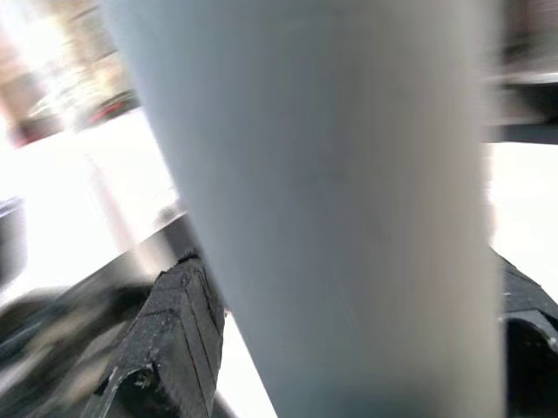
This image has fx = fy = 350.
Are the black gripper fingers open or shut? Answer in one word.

Open

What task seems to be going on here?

The gripper seems to be grasping or holding a pale blue-grey object that looks like a cup.

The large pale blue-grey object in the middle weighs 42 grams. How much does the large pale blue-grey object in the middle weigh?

It weighs 42 grams.

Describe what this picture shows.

A smooth, tapered, pale blue-grey object that looks like a cup fills the middle of the view between black gripper fingers, with a blurry, bright background behind it.

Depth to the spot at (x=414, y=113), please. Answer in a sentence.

From the lens, the spot at (x=414, y=113) is about 0.043 m away.

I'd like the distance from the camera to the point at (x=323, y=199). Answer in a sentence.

The distance between the lens and the point at (x=323, y=199) is 0.044 m.

